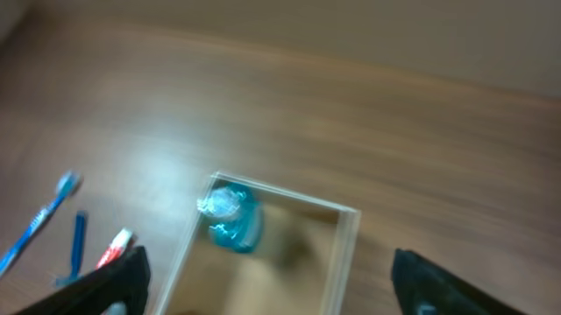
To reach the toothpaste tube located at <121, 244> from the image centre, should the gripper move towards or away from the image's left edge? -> Towards.
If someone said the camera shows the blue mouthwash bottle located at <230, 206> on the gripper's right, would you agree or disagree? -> Disagree.
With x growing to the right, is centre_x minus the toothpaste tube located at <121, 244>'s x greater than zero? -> Yes.
